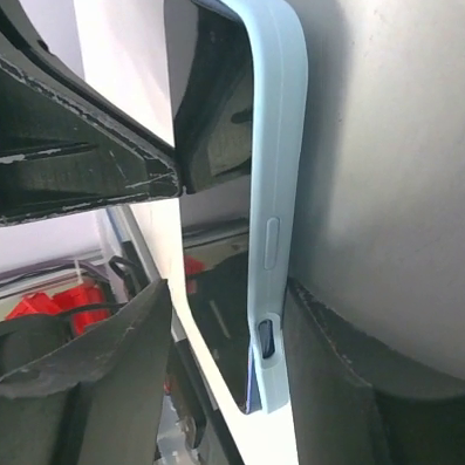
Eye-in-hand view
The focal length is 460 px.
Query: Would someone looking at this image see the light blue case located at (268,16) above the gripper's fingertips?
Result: yes
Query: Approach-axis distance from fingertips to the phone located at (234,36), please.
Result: ~0.021 meters
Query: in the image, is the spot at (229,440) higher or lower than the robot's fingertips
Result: lower
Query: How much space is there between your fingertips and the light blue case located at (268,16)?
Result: ~0.084 meters
